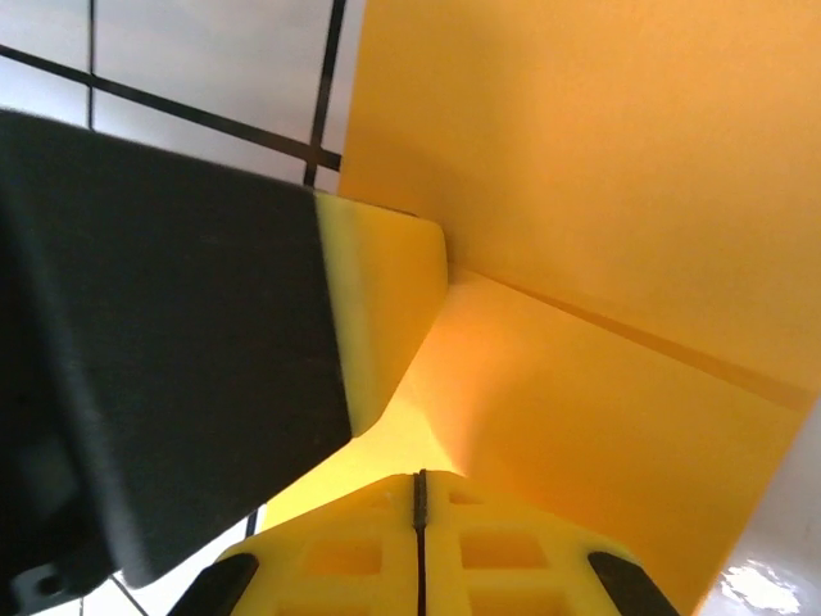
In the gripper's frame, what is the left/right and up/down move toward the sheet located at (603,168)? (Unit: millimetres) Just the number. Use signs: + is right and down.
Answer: 30, -56
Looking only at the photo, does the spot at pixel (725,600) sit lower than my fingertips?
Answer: yes
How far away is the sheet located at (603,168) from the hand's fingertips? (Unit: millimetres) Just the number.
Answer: 67
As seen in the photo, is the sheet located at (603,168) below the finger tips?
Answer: no
